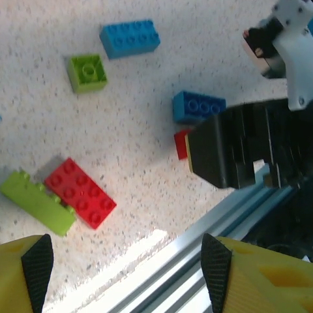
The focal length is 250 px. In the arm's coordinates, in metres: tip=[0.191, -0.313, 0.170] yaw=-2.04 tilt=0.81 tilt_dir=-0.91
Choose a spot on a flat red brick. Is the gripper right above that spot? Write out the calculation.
Flat red brick: at (80, 192)
Going straight down, the gripper lands at: (65, 233)
Error right in the picture ~ 0.013 m
Error up in the picture ~ 0.035 m
Picture right, in the arm's axes = (cos(yaw), sin(yaw)) = (cos(-2.04), sin(-2.04)) = (-0.452, -0.892)
Picture up, in the arm's axes = (-sin(yaw), cos(yaw)) = (0.892, -0.452)
Move = error right * picture right + error up * picture up = 0.013 * (-0.452, -0.892) + 0.035 * (0.892, -0.452) = (0.025, -0.027) m
Target = tip + move = (0.191, -0.313) + (0.025, -0.027) = (0.216, -0.340) m
Length of the move = sqrt(0.025**2 + (-0.027)**2) = 0.037 m
Lined up (within 0.02 m)? 0.037 >= 0.02, so no
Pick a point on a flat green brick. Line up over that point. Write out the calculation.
Flat green brick: at (37, 203)
Going straight down, the gripper lands at: (65, 233)
Error right in the picture ~ -0.024 m
Error up in the picture ~ 0.023 m
Picture right, in the arm's axes = (cos(yaw), sin(yaw)) = (cos(-2.04), sin(-2.04)) = (-0.452, -0.892)
Picture up, in the arm's axes = (-sin(yaw), cos(yaw)) = (0.892, -0.452)
Move = error right * picture right + error up * picture up = -0.024 * (-0.452, -0.892) + 0.023 * (0.892, -0.452) = (0.031, 0.011) m
Target = tip + move = (0.191, -0.313) + (0.031, 0.011) = (0.222, -0.302) m
Length of the move = sqrt(0.031**2 + 0.011**2) = 0.033 m
Lined up already (within 0.02 m)? 0.033 >= 0.02, so no
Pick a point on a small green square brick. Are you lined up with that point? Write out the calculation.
Small green square brick: at (88, 72)
Going straight down, the gripper lands at: (65, 233)
Error right in the picture ~ 0.015 m
Error up in the picture ~ 0.154 m
Picture right, in the arm's axes = (cos(yaw), sin(yaw)) = (cos(-2.04), sin(-2.04)) = (-0.452, -0.892)
Picture up, in the arm's axes = (-sin(yaw), cos(yaw)) = (0.892, -0.452)
Move = error right * picture right + error up * picture up = 0.015 * (-0.452, -0.892) + 0.154 * (0.892, -0.452) = (0.131, -0.083) m
Target = tip + move = (0.191, -0.313) + (0.131, -0.083) = (0.322, -0.396) m
Length of the move = sqrt(0.131**2 + (-0.083)**2) = 0.155 m
Lined up (within 0.02 m)? 0.155 >= 0.02, so no
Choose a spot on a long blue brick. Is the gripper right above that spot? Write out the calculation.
Long blue brick: at (130, 38)
Going straight down, the gripper lands at: (65, 233)
Error right in the picture ~ 0.060 m
Error up in the picture ~ 0.205 m
Picture right, in the arm's axes = (cos(yaw), sin(yaw)) = (cos(-2.04), sin(-2.04)) = (-0.452, -0.892)
Picture up, in the arm's axes = (-sin(yaw), cos(yaw)) = (0.892, -0.452)
Move = error right * picture right + error up * picture up = 0.060 * (-0.452, -0.892) + 0.205 * (0.892, -0.452) = (0.156, -0.146) m
Target = tip + move = (0.191, -0.313) + (0.156, -0.146) = (0.347, -0.459) m
Length of the move = sqrt(0.156**2 + (-0.146)**2) = 0.214 m
Lined up (within 0.02 m)? 0.214 >= 0.02, so no
